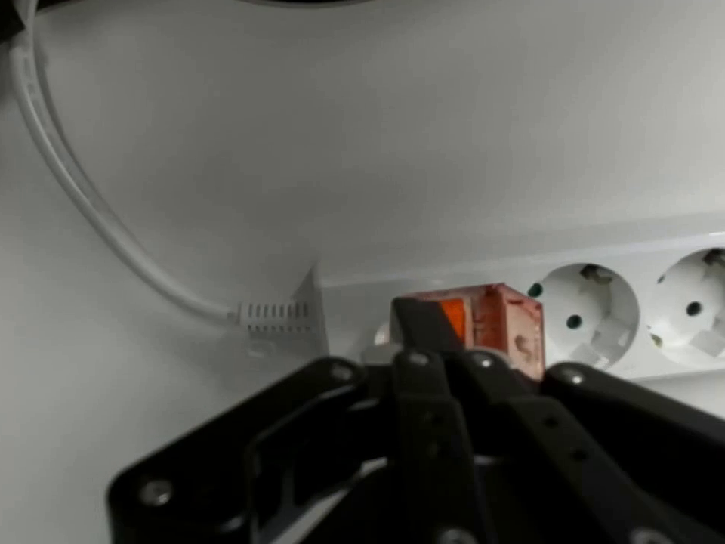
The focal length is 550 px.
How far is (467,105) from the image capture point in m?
0.214

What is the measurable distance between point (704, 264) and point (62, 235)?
9.46 inches

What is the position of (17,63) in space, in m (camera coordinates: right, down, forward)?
(-0.122, -0.074, 0.188)

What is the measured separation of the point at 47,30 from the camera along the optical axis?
196mm

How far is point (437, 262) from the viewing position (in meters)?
0.206

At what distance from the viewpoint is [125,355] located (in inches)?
8.94

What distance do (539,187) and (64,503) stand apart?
24.7 centimetres

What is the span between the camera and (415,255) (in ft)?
0.734

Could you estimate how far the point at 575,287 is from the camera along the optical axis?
0.684 feet

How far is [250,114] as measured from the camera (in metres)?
0.209

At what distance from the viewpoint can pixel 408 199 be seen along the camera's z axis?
220mm

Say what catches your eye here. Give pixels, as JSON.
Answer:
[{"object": "red-orange switch", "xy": [455, 317]}, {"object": "white cord", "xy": [97, 207]}]

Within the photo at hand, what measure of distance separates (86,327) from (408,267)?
0.447 feet

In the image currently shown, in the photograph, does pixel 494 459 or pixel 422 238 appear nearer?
pixel 494 459

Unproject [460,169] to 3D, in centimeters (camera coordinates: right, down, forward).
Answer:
(3.8, -4.0, 21.9)

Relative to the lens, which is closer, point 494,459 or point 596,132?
point 494,459

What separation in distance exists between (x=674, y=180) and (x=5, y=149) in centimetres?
25.9
